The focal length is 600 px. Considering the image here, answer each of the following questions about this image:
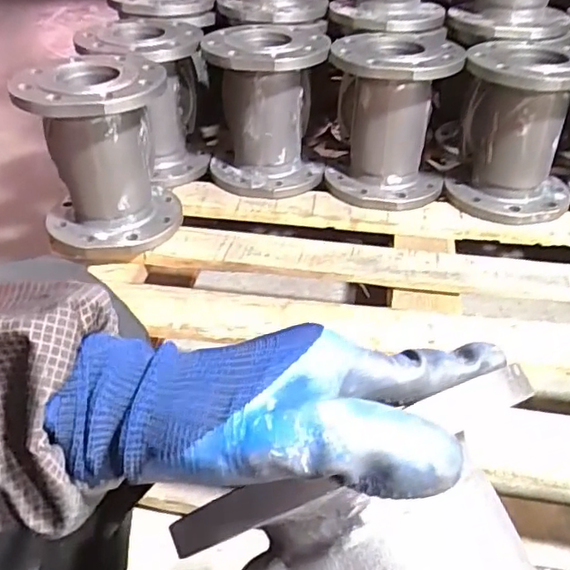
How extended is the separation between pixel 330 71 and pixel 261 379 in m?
1.12

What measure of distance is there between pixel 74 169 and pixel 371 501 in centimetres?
67.2

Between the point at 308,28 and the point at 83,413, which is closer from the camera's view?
the point at 83,413

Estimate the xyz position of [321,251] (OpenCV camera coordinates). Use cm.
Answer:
(5.1, -4.7, 82.8)

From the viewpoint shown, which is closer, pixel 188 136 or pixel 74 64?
pixel 74 64

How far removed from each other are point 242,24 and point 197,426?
86.8 cm

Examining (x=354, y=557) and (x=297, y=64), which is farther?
(x=297, y=64)

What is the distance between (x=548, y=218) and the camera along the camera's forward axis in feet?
2.85

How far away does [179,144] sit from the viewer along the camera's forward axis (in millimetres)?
1047

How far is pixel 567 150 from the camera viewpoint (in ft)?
3.29

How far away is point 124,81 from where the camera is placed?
28.94 inches

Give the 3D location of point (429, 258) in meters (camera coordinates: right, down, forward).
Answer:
(0.200, -0.036, 0.826)

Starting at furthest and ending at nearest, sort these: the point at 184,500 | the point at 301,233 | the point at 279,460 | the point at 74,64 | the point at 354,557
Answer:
the point at 301,233
the point at 74,64
the point at 184,500
the point at 354,557
the point at 279,460

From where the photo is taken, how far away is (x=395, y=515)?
254 millimetres

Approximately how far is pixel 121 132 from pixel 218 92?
0.41 metres

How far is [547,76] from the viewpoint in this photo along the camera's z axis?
0.75m

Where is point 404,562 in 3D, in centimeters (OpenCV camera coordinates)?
(4.9, 11.5, 24.8)

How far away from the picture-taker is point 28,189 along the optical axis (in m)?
1.30

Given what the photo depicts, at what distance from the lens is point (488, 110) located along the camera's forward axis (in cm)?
87.4

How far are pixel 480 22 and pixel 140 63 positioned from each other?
1.699 feet

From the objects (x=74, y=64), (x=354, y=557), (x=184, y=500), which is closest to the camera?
(x=354, y=557)

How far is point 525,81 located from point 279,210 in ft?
1.26

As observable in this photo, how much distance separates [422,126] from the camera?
885 millimetres
